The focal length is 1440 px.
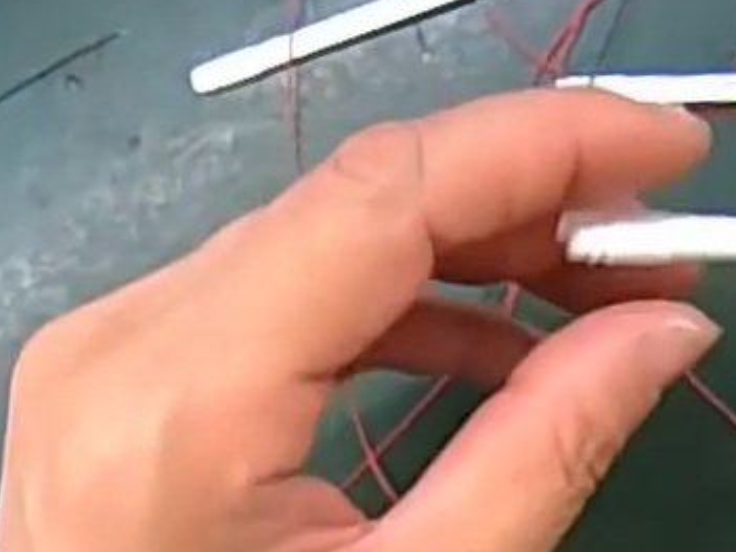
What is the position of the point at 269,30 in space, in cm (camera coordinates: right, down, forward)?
(-2.0, -5.1, 30.1)

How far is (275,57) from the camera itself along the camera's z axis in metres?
0.300

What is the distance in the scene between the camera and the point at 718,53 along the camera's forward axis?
286mm

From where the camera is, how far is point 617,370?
193 millimetres

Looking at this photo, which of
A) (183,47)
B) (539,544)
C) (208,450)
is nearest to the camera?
(208,450)

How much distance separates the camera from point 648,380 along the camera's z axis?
19.4 cm

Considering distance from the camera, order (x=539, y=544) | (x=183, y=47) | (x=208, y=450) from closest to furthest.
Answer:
(x=208, y=450), (x=539, y=544), (x=183, y=47)

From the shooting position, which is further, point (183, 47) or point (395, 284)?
point (183, 47)

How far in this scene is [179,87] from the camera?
0.306m

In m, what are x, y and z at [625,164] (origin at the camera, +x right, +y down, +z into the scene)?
(0.033, -0.014, 0.182)

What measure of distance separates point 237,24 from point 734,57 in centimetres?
10.3

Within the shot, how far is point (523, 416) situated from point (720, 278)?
105 mm

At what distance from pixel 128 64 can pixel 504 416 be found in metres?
0.148

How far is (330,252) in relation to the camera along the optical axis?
170 millimetres

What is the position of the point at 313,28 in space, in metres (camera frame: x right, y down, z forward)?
(-0.011, -0.051, 0.298)

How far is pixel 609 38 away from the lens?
28.9 cm

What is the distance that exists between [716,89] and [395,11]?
0.221 ft

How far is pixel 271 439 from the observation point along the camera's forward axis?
17.1 centimetres

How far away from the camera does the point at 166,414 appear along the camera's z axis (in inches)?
6.58

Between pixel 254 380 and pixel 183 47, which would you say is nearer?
pixel 254 380
